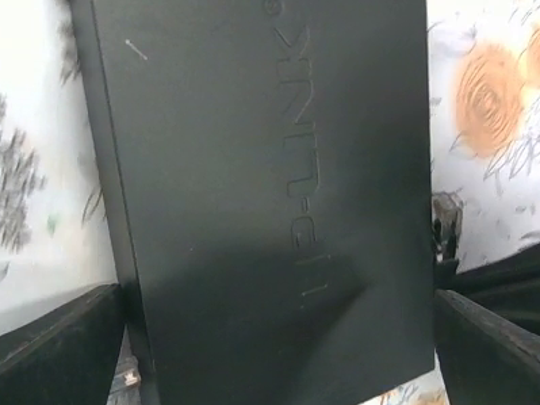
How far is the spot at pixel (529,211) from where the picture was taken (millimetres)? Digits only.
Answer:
241
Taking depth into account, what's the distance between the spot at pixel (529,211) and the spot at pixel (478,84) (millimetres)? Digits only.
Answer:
69
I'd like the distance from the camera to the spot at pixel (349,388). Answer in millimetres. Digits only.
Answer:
164
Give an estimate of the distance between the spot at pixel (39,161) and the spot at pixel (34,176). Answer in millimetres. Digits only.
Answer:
4
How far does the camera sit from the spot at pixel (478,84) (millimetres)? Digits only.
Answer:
214
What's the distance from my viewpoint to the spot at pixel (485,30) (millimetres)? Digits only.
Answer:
212
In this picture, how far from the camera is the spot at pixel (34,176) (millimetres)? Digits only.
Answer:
138
